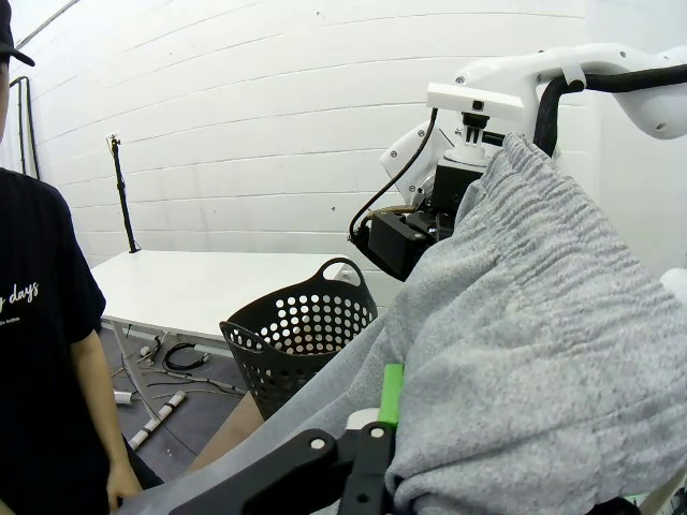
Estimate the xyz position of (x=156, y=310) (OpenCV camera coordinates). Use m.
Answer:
(-0.579, 0.149, 1.102)

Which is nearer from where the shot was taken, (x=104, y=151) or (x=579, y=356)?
(x=579, y=356)

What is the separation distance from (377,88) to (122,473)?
1.640 m

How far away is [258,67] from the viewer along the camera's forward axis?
1.696m

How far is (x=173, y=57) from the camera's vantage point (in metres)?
1.767

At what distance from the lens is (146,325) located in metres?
1.042

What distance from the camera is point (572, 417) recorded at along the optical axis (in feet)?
0.215

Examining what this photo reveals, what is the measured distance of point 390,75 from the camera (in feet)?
5.108

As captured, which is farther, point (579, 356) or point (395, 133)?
point (395, 133)

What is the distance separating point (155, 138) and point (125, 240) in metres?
0.741

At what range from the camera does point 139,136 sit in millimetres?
1976

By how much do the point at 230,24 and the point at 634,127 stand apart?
1977mm

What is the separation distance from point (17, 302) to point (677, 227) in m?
2.206

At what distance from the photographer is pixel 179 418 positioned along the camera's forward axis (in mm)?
1820

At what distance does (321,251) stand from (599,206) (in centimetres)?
132.3

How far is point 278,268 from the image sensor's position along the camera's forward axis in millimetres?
1329

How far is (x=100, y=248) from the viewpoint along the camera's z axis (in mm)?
2378

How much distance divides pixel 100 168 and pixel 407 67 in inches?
77.46

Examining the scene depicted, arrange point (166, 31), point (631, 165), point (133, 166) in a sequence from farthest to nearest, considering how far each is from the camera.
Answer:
point (133, 166), point (166, 31), point (631, 165)

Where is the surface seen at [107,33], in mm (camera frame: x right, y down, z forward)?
(-1448, -1409, 1773)

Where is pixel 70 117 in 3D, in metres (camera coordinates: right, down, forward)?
(-1.868, -0.993, 2.058)

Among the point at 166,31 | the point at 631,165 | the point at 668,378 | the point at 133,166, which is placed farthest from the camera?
the point at 133,166

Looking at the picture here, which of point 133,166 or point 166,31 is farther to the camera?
point 133,166
